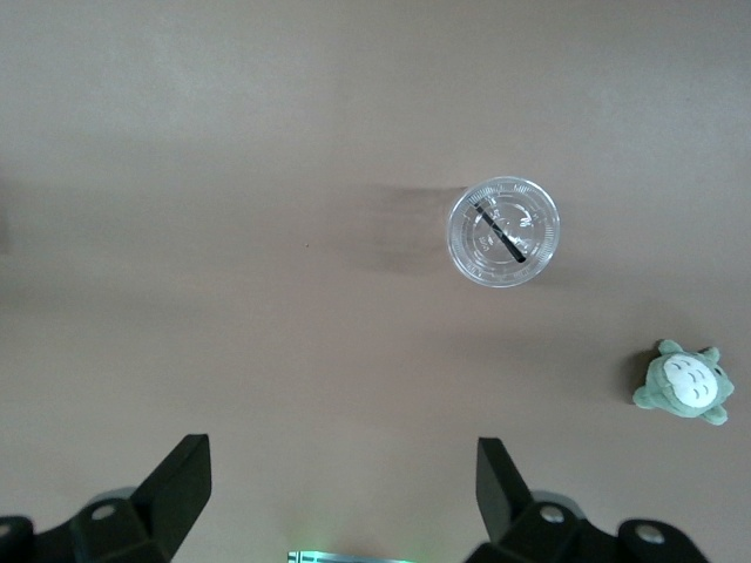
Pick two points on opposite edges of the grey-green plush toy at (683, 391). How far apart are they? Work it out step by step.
Real span ≈ 7.8 cm
Edge pixels: (678, 416), (692, 353)
Span in the image = √((692 − 678)² + (416 − 353)²) = 65 px
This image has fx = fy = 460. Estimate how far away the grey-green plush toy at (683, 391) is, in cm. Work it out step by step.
Depth = focal length × real span / span in the image = 460 × 7.8 / 65 = 55.2 cm
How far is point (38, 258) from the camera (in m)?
0.555
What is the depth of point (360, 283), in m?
0.559
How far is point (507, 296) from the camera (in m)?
0.561
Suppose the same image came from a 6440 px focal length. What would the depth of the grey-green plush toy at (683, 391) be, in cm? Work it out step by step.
Depth = focal length × real span / span in the image = 6440 × 7.8 / 65 = 772.8 cm
